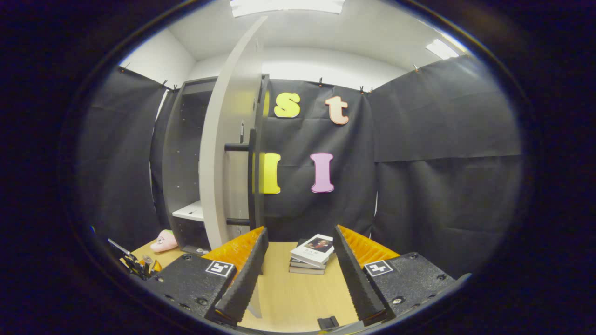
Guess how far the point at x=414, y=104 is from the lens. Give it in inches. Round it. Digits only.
23

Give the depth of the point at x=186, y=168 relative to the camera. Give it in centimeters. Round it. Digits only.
52

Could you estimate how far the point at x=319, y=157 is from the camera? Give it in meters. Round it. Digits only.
0.89

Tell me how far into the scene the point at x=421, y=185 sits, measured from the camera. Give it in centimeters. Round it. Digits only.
57

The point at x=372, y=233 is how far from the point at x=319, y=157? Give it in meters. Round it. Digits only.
0.69

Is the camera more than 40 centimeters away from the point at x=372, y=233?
yes

